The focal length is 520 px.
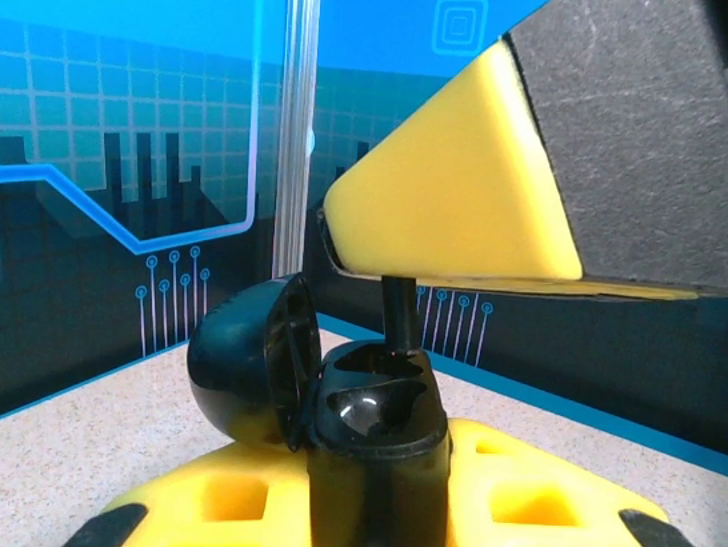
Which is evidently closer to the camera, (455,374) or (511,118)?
(511,118)

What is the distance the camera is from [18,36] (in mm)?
507

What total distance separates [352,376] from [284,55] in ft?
2.683

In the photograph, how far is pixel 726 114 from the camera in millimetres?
73

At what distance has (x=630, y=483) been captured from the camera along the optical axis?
1.803 feet

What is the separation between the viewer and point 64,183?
581 mm

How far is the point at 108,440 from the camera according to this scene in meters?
0.542

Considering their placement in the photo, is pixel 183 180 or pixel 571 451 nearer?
pixel 571 451

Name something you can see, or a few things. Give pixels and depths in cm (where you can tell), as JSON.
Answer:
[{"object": "open black charging case", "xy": [371, 430]}, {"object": "black earbud", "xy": [400, 310], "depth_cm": 9.3}]

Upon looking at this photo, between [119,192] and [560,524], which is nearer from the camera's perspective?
[560,524]

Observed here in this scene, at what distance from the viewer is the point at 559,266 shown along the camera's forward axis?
0.229 ft

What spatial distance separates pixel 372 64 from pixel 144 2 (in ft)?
1.048

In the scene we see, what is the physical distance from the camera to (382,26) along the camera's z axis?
0.749m

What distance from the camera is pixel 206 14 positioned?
0.675m

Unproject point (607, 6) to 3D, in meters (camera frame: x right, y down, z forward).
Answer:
(0.034, -0.038, 0.071)

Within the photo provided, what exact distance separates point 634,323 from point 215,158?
0.615 metres

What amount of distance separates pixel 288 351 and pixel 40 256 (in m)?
0.609

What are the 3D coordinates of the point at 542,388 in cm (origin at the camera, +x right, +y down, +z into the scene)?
(25.6, 16.6, 74.4)
